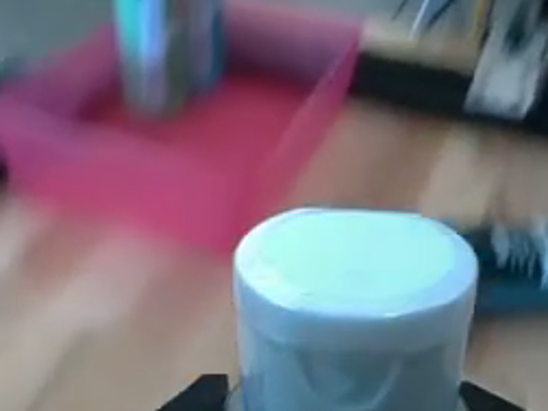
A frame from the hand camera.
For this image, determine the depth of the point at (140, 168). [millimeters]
411 millimeters.

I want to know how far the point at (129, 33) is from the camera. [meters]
0.526 meters.

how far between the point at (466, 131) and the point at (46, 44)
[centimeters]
234.6 centimeters.

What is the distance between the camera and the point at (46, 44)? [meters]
2.647 meters.

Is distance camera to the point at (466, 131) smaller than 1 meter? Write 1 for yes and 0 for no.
1

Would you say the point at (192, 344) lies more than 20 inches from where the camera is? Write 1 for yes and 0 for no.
0

